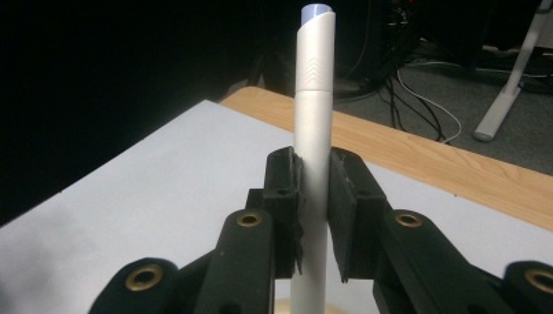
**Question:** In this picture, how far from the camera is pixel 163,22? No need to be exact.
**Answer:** Roughly 69 cm

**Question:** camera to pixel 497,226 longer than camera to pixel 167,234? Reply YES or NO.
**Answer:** NO

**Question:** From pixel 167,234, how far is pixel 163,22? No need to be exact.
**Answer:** Roughly 56 cm

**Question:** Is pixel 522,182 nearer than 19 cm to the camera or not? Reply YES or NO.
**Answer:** NO

